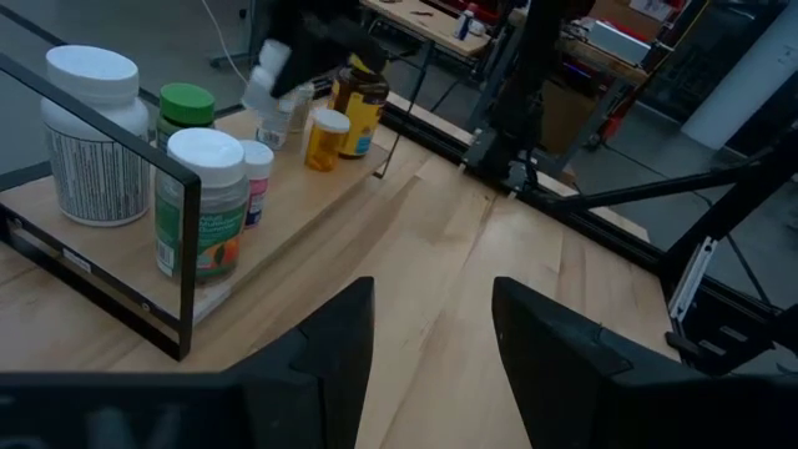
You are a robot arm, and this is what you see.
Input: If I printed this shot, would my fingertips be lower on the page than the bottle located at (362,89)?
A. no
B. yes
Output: B
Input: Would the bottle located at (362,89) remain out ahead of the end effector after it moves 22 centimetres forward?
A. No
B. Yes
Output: B
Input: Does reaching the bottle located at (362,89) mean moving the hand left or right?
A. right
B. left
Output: B
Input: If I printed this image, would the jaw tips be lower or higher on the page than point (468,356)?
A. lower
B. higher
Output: B
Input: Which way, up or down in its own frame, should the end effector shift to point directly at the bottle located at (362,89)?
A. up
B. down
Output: A
